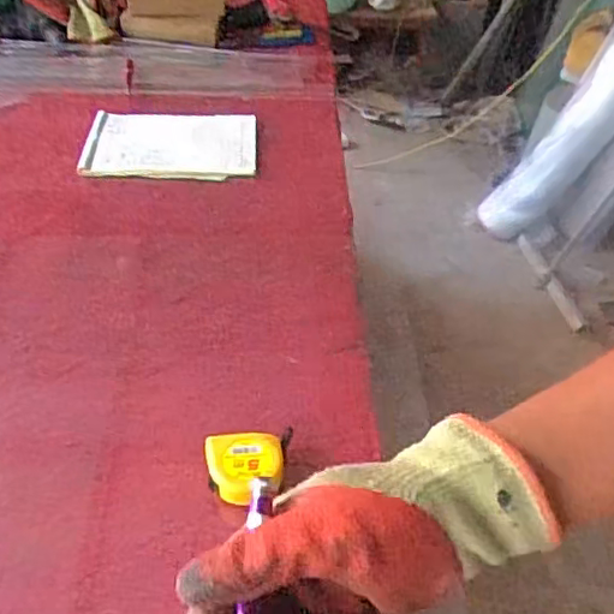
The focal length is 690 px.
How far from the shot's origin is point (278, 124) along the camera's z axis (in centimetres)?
124.0

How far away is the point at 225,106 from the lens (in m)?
1.257

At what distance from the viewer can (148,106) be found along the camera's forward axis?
1.265 meters

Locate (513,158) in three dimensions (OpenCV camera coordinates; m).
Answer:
(0.808, -0.582, 2.713)

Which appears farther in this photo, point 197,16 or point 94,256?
point 197,16

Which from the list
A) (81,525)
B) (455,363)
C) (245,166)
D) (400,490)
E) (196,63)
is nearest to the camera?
(400,490)

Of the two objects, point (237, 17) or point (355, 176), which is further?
point (355, 176)

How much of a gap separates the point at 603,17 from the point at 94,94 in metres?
2.069

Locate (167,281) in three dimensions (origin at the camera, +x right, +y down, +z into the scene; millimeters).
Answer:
(-179, -32, 897)

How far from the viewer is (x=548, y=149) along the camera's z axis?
2235 mm

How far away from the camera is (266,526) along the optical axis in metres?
0.340

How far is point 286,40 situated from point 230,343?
0.982 m

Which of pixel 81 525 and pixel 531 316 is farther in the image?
pixel 531 316

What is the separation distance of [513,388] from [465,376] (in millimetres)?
147

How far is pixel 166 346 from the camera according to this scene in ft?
2.627

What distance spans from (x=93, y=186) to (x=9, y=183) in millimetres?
129

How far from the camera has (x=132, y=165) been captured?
3.563 ft

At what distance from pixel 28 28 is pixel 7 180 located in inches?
21.18

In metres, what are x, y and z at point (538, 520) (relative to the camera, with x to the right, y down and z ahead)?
(0.121, 0.112, 0.360)

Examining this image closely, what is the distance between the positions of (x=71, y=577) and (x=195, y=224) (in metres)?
0.543

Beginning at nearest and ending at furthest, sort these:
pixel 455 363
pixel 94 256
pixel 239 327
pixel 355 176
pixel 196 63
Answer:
1. pixel 239 327
2. pixel 94 256
3. pixel 196 63
4. pixel 455 363
5. pixel 355 176

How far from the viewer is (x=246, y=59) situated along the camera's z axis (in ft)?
4.468

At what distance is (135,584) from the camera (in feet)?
1.931
